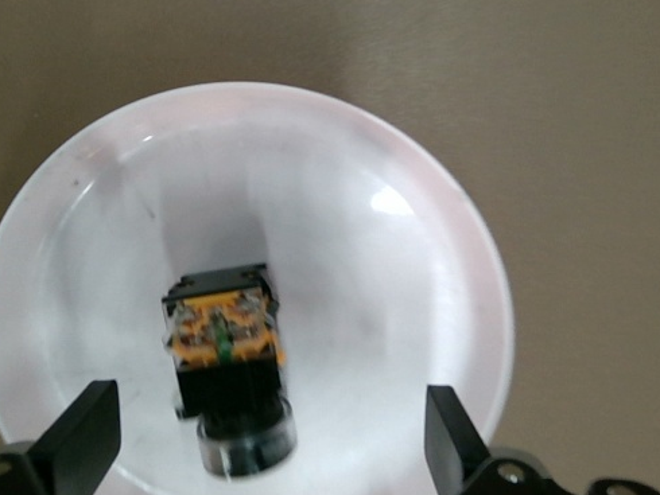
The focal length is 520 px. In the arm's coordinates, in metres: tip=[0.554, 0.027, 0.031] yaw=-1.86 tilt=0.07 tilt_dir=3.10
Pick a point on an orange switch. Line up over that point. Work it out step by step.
Orange switch: at (225, 347)
Where the gripper would land: (278, 383)
Gap right in the image ≈ -0.017 m
Gap up in the image ≈ 0.014 m
Image right, in the arm's axes = (cos(yaw), sin(yaw)) = (cos(-1.86), sin(-1.86)) = (-0.285, -0.958)
Image up, in the arm's axes = (-sin(yaw), cos(yaw)) = (0.958, -0.285)
Move = gap right × image right + gap up × image up = -0.017 × (-0.285, -0.958) + 0.014 × (0.958, -0.285) = (0.018, 0.012) m
New position = tip + move = (0.554, 0.027) + (0.018, 0.012) = (0.572, 0.039) m
Distance to move = √(0.018² + 0.012²) = 0.022 m
Lined up before the move (within 0.02 m)? 0.022 ≥ 0.02, so no
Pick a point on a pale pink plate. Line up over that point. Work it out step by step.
Pale pink plate: at (416, 191)
Where the gripper would land: (278, 383)
Gap right in the image ≈ 0.048 m
Gap up in the image ≈ 0.061 m
Image right, in the arm's axes = (cos(yaw), sin(yaw)) = (cos(-1.86), sin(-1.86)) = (-0.285, -0.958)
Image up, in the arm's axes = (-sin(yaw), cos(yaw)) = (0.958, -0.285)
Move = gap right × image right + gap up × image up = 0.048 × (-0.285, -0.958) + 0.061 × (0.958, -0.285) = (0.045, -0.063) m
New position = tip + move = (0.554, 0.027) + (0.045, -0.063) = (0.599, -0.036) m
Distance to move = √(0.045² + (-0.063)²) = 0.077 m
Lined up before the move (within 0.02 m)? 0.077 ≥ 0.02, so no
